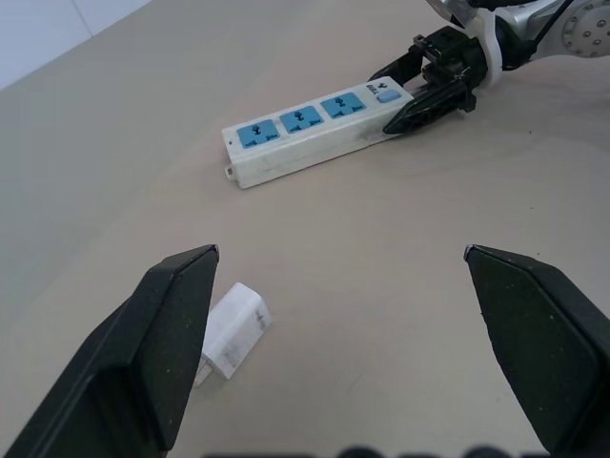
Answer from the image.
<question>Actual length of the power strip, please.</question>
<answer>16.2 cm</answer>
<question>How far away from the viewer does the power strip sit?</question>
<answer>32.4 cm</answer>
